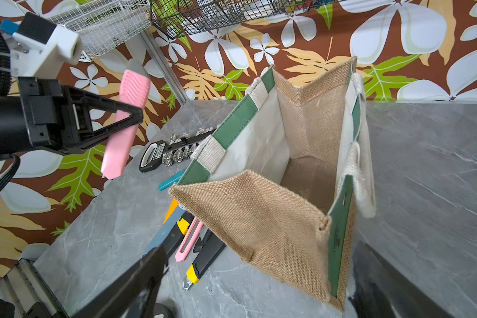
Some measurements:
### Approach-axis distance from fingertips to the bag located at (256, 180), please. [cm]
Approximately 9.3 centimetres.

### Is my end effector aligned on the bag located at (256, 180) inside 4 centimetres? Answer yes or no.
Yes.

